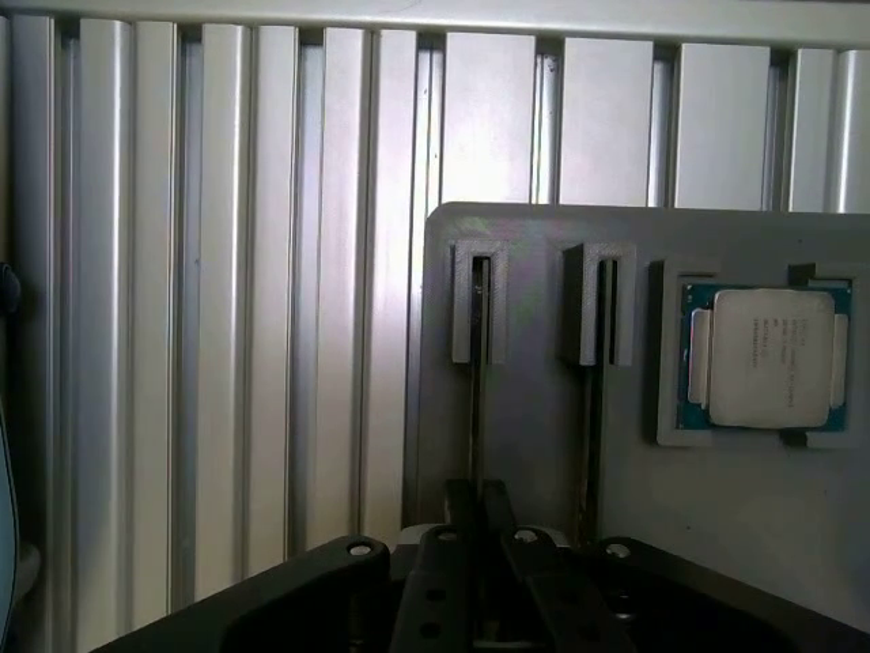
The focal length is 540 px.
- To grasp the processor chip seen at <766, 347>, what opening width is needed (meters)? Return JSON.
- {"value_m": 0.050}
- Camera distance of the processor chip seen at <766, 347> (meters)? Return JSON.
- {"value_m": 0.161}
